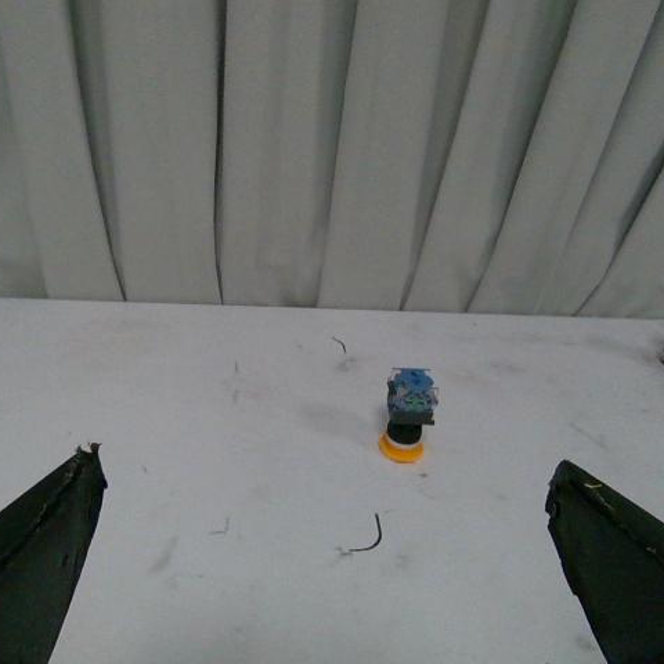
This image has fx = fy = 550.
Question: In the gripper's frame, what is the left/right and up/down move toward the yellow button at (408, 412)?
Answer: Right 104 millimeters / down 203 millimeters.

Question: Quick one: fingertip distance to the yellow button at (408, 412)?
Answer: ~359 millimeters.

